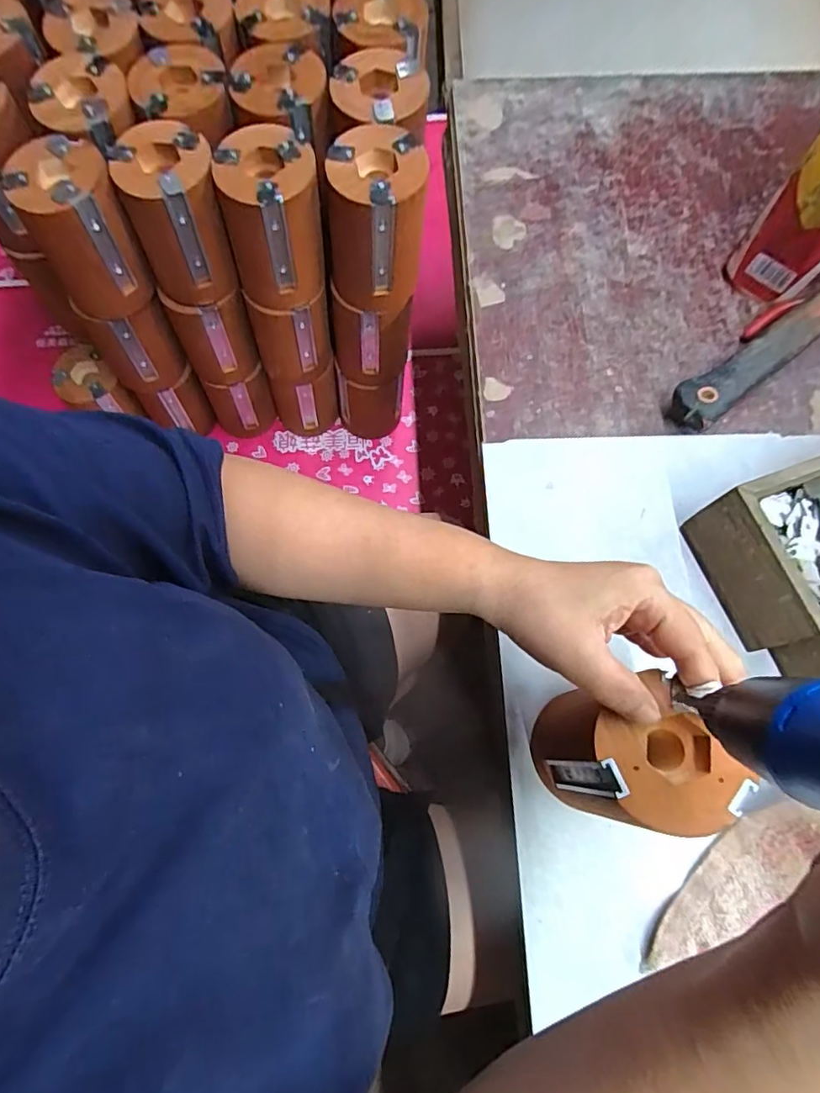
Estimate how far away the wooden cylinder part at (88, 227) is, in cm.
45.2
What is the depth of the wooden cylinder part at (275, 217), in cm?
45.5
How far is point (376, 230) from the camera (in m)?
0.414
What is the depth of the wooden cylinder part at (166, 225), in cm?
45.4
